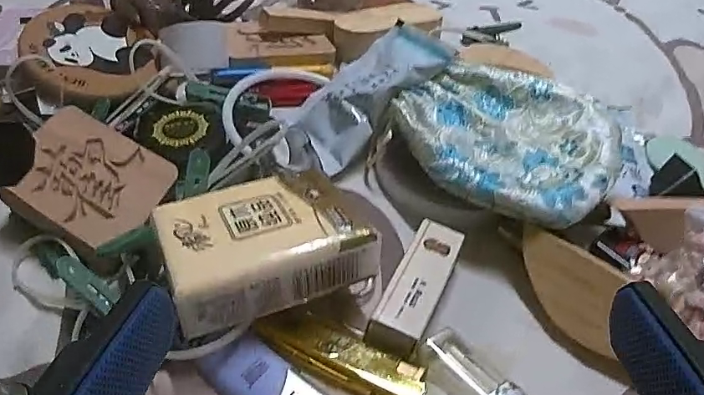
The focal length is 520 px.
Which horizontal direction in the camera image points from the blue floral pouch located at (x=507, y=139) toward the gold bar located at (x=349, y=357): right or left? left
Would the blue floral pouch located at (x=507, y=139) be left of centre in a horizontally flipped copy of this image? yes
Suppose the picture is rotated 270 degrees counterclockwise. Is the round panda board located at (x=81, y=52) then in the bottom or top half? top
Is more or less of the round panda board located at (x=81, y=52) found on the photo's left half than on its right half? more
